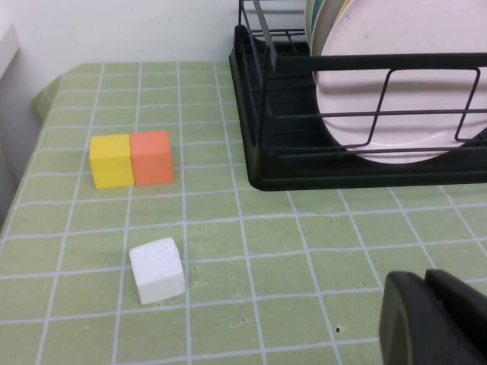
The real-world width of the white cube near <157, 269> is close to 34mm.
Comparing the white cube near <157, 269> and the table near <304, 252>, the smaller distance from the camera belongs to the white cube.
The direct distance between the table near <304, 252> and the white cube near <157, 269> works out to 126mm.
